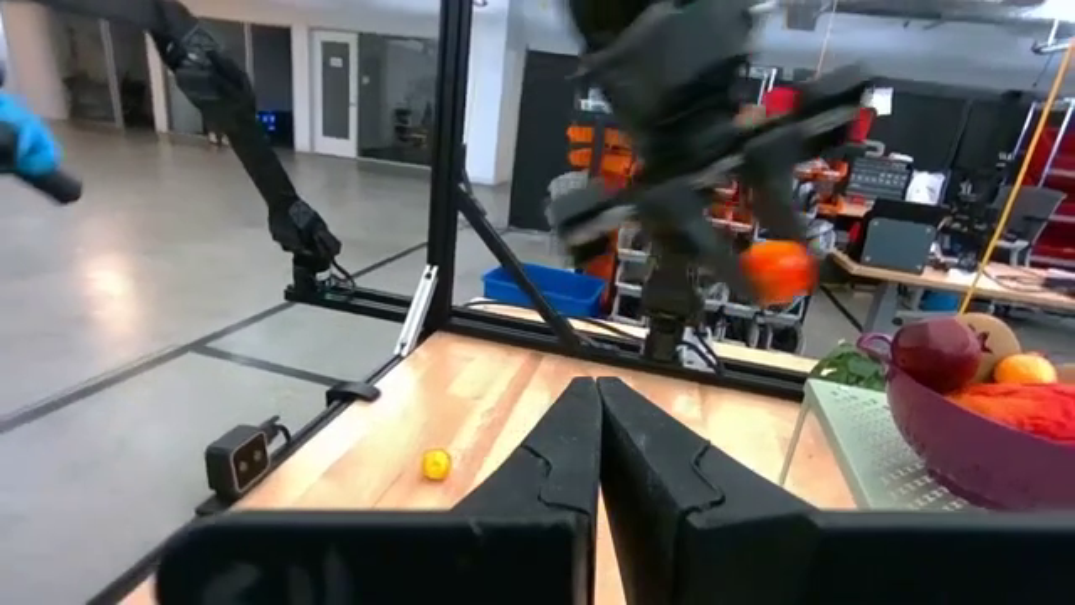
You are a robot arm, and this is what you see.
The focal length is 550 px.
Hey, how would you shift the orange fruit located at (778, 263) so it ends up where the bowl located at (998, 464) is? Use the camera's left/right, up/down and forward/back.
A. right: 13.8 cm, down: 11.0 cm, forward: 3.2 cm
B. left: 13.8 cm, up: 11.0 cm, forward: 3.2 cm
C. left: 13.8 cm, down: 11.0 cm, forward: 3.2 cm
D. right: 13.8 cm, up: 11.0 cm, forward: 3.2 cm
A
Is the measured width of the orange fruit located at (778, 263) below 5.4 cm?
A. Yes
B. No
A
